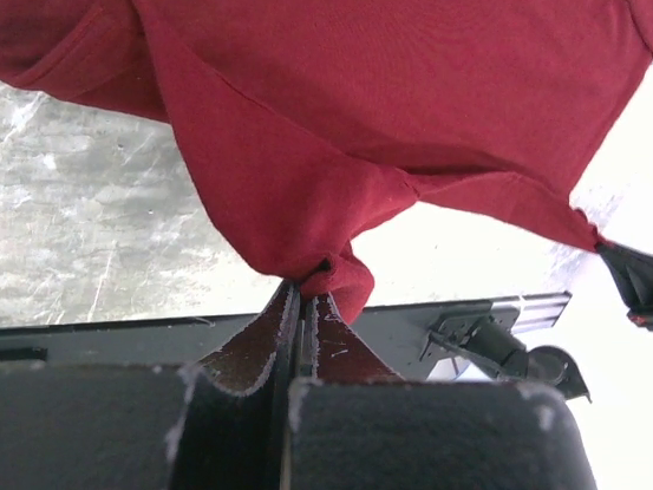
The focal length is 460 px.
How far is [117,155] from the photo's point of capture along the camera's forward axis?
0.808ft

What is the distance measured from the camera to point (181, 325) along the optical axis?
1.089ft

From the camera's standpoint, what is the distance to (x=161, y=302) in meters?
0.314

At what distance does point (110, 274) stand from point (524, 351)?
0.475 m

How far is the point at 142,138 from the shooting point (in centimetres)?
24.9

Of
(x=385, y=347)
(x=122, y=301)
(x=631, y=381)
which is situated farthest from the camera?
(x=631, y=381)

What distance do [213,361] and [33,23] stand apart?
192 millimetres

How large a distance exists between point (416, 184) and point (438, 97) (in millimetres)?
71

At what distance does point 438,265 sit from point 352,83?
256 millimetres

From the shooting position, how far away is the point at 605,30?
0.446 meters

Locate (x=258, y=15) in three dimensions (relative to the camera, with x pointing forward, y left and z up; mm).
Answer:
(246, 37, 124)

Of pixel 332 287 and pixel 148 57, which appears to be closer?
pixel 332 287

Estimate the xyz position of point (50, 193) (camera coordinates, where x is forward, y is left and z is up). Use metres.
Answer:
(0.237, 0.143, 0.027)

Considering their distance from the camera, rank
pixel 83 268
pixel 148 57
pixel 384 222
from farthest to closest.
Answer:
pixel 384 222 → pixel 83 268 → pixel 148 57

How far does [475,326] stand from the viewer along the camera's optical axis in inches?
23.68

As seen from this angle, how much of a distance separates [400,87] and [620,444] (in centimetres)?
73.9

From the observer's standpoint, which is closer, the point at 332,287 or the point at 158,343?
the point at 332,287

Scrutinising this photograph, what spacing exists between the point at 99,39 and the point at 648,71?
0.621 m

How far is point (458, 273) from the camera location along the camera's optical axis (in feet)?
1.755

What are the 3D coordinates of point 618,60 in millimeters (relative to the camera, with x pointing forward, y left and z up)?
(493, -318, 201)

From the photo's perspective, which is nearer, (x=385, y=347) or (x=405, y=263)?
(x=405, y=263)

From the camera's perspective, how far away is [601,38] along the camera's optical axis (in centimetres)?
45.2

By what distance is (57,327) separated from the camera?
0.279 meters
